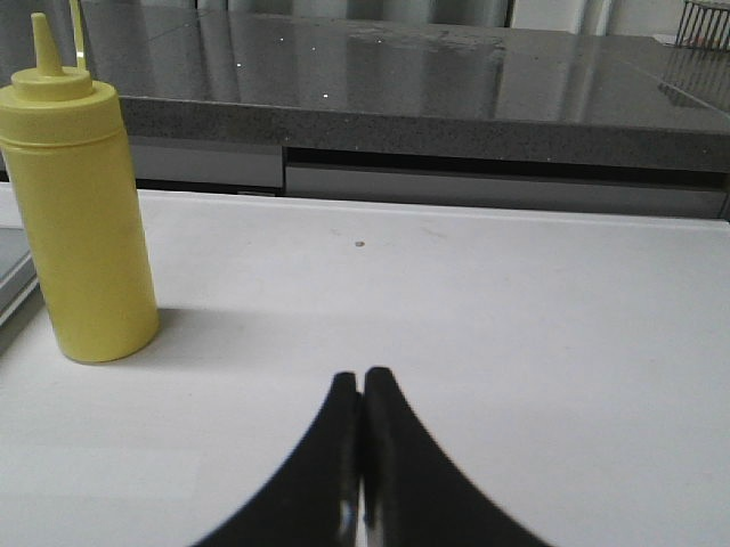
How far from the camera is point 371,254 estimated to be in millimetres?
498

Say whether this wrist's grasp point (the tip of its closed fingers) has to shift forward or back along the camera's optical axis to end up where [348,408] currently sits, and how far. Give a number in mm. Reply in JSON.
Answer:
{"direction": "back", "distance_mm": 22}

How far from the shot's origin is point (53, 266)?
0.32m

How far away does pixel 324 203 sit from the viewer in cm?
58.2

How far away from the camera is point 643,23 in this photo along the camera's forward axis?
1.07 metres

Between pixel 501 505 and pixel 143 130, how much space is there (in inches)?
18.24

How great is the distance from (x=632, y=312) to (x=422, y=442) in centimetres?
40.8

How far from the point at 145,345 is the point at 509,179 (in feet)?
1.29

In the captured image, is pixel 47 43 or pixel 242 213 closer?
pixel 47 43

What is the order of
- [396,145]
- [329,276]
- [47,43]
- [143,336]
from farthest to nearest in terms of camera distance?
[396,145] → [329,276] → [143,336] → [47,43]

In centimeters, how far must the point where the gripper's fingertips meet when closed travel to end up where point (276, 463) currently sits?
20.5

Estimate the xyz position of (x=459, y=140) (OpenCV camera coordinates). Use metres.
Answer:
(0.095, -0.116, 0.547)

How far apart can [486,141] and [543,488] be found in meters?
0.34

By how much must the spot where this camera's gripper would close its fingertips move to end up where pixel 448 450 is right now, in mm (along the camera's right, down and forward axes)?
(46, 74, 197)

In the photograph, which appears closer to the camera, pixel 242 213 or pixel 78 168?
pixel 78 168

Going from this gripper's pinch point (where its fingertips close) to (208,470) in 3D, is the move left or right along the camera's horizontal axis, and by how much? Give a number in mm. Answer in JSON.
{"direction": "left", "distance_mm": 83}

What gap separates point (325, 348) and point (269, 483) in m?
0.31

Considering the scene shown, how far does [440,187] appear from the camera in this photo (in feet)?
1.95

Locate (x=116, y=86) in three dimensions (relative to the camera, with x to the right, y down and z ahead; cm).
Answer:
(-24.6, -17.5, 56.9)

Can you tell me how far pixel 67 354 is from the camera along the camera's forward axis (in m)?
0.36

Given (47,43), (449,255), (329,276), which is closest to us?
(47,43)

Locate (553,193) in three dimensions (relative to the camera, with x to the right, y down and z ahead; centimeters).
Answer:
(20.2, -7.1, 59.2)

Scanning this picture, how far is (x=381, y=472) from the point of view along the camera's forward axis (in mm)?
78

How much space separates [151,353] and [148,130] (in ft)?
0.89

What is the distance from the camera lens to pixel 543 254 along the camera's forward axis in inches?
20.15

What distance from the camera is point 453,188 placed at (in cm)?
59.3

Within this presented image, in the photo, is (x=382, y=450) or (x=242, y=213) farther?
(x=242, y=213)
